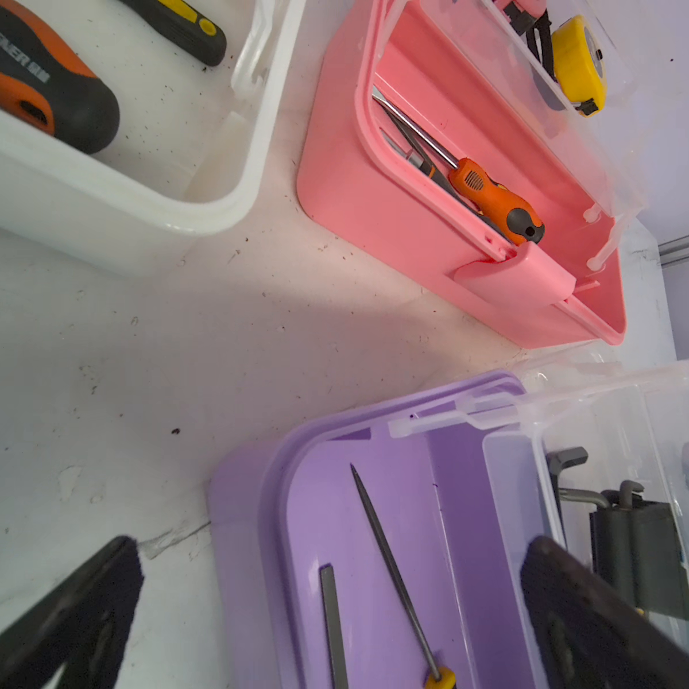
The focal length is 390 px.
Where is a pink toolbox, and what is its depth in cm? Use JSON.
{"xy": [438, 53], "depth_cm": 26.4}
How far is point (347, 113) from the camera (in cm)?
17.5
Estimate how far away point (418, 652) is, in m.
0.203
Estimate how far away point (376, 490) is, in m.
0.203
